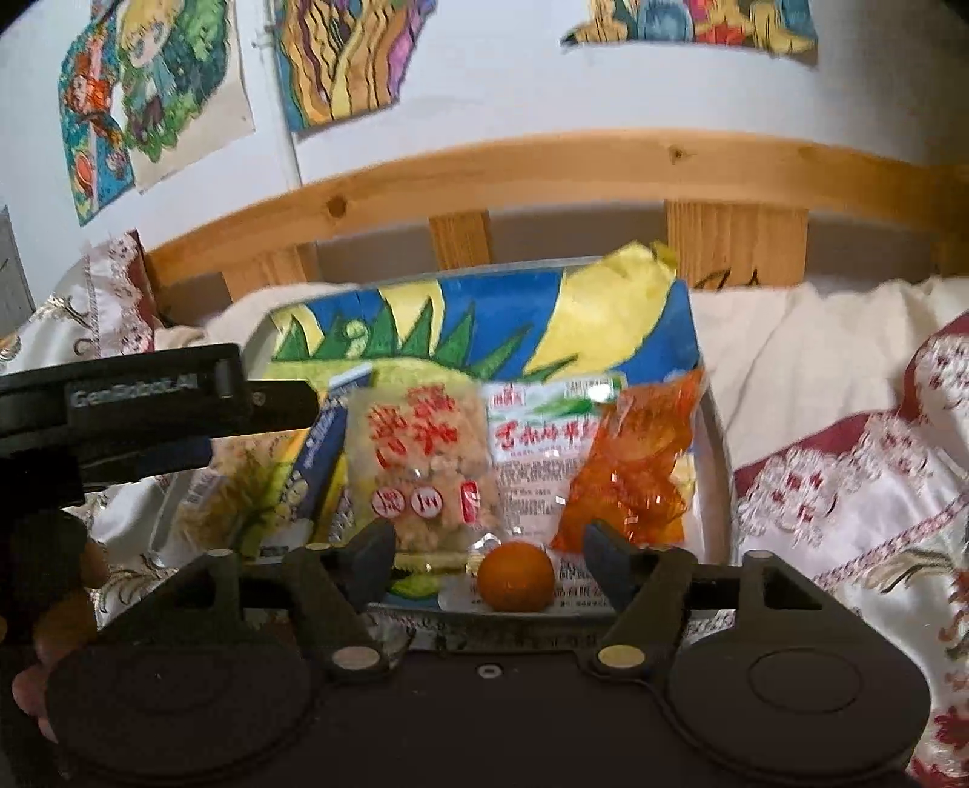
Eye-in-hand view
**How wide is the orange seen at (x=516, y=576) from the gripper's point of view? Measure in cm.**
I'd say 3.3 cm.

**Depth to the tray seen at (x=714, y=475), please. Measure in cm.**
19.2 cm from the camera.

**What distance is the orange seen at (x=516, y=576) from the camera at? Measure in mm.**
About 178 mm from the camera.

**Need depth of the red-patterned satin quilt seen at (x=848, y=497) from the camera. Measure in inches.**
The camera is 6.6 in from the red-patterned satin quilt seen at (x=848, y=497).

